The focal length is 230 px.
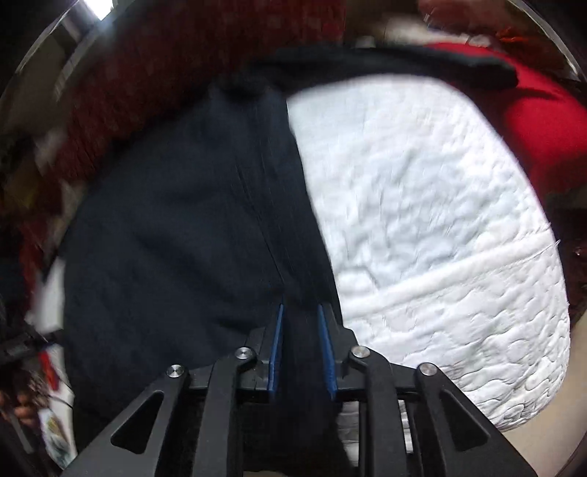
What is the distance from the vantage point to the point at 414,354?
13.2cm

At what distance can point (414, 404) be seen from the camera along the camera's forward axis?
61 mm

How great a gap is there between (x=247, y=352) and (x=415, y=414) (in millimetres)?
70

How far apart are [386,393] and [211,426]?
55mm

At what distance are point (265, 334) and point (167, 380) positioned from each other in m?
0.051

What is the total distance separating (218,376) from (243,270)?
0.114 m

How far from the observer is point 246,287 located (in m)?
0.174

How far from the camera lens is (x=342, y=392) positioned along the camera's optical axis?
6.7 centimetres

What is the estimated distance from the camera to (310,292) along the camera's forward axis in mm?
168

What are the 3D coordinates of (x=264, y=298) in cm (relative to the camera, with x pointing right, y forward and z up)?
(-2.6, 17.1, -4.0)

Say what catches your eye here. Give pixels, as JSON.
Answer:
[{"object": "white quilted bed", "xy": [433, 235]}]

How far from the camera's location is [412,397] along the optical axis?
0.209 feet

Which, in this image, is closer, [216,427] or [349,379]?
[216,427]

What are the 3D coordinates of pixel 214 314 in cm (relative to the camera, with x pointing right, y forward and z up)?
(-6.8, 17.1, -5.5)

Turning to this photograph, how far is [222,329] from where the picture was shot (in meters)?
0.166

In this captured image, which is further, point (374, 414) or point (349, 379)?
point (349, 379)

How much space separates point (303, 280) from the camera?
171mm
